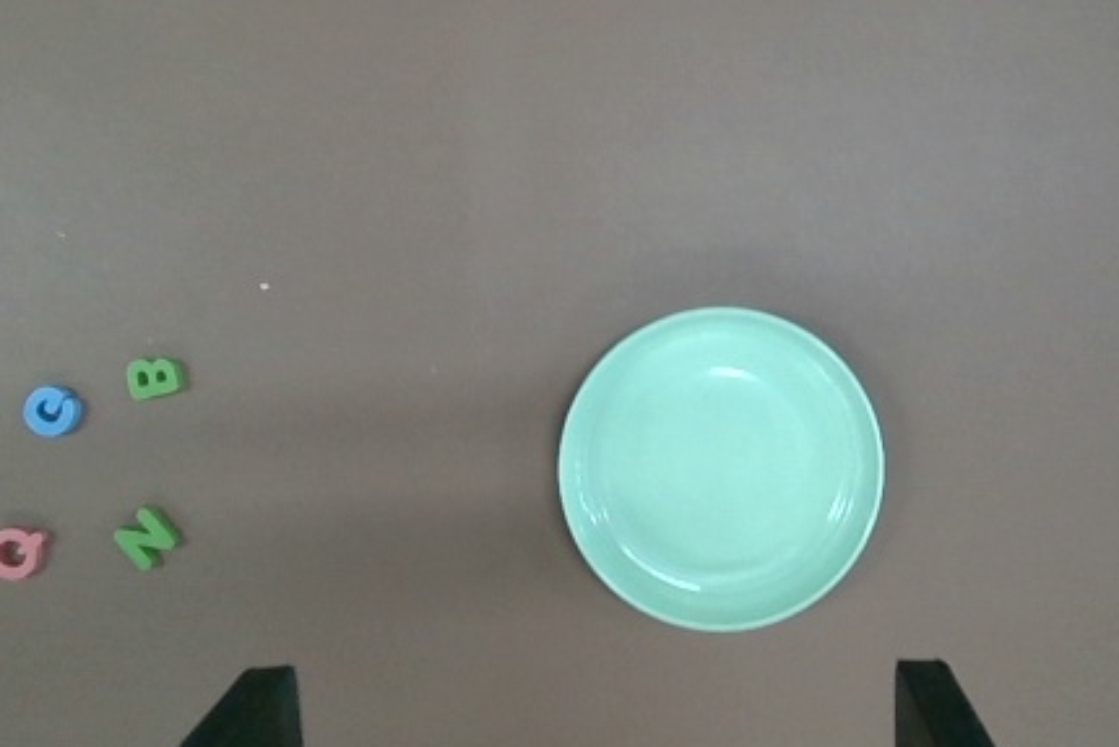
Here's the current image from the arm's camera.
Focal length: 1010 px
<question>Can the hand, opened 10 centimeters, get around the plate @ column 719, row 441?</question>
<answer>No.</answer>
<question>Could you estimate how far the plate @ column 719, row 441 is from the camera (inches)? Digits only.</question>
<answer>24.9</answer>
